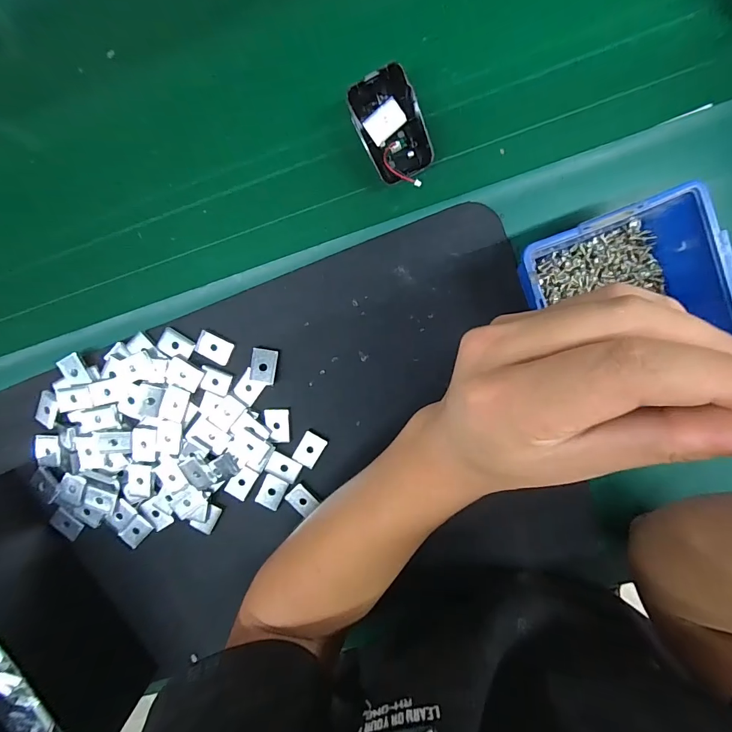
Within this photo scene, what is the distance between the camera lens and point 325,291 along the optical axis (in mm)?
307

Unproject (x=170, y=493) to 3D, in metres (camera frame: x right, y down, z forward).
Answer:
(-0.164, 0.106, 0.329)

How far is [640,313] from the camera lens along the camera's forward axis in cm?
12.1

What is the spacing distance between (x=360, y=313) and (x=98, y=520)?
29.7 centimetres

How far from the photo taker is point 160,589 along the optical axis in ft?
1.155

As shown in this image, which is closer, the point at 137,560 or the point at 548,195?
the point at 548,195

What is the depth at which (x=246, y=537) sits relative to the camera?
13.53 inches

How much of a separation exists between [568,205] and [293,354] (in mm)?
241

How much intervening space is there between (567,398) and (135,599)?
0.406m

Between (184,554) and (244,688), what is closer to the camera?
(244,688)

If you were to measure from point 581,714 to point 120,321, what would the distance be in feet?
1.330

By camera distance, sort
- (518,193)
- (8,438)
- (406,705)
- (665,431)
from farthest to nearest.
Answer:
(8,438), (518,193), (406,705), (665,431)

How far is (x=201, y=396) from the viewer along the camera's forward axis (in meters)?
0.323

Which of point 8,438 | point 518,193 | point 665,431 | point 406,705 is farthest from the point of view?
point 8,438

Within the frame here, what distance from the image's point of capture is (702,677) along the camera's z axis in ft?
0.780

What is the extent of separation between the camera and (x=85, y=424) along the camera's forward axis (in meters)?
0.318

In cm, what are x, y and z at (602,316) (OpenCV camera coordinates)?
(7.4, -1.6, 12.3)

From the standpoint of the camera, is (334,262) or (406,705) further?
(334,262)

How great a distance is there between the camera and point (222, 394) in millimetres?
320

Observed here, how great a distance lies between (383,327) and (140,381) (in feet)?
0.669

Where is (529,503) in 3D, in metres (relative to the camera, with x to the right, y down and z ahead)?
(0.140, 0.118, 0.344)

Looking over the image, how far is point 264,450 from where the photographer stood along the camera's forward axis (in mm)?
322

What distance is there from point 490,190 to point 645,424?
22.1cm
